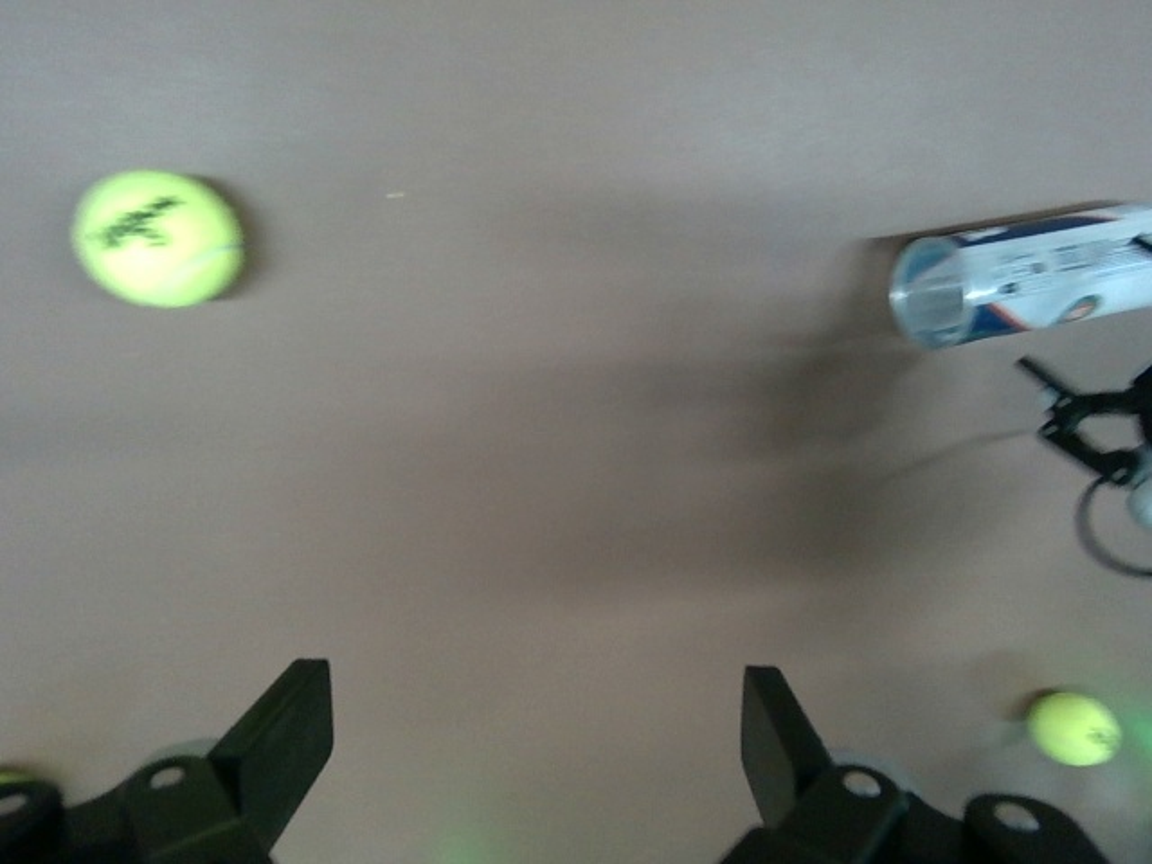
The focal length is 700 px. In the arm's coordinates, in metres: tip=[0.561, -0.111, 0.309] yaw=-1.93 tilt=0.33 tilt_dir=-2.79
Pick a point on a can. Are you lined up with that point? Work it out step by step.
Can: at (1021, 278)
Spot straight below the gripper: (457, 380)
Gap right in the picture: about 0.346 m
Gap up in the picture: about 0.060 m
Picture right, in the arm's axes = (cos(yaw), sin(yaw)) = (cos(-1.93), sin(-1.93)) = (-0.352, -0.936)
Picture up, in the arm's axes = (-sin(yaw), cos(yaw)) = (0.936, -0.352)
Move = gap right * picture right + gap up * picture up = 0.346 * (-0.352, -0.936) + 0.060 * (0.936, -0.352) = (-0.066, -0.345) m
New position = tip + move = (0.561, -0.111) + (-0.066, -0.345) = (0.495, -0.456) m
Distance to move = sqrt((-0.066)^2 + (-0.345)^2) = 0.351 m
Lined up (within 0.02 m)? 0.351 >= 0.02, so no
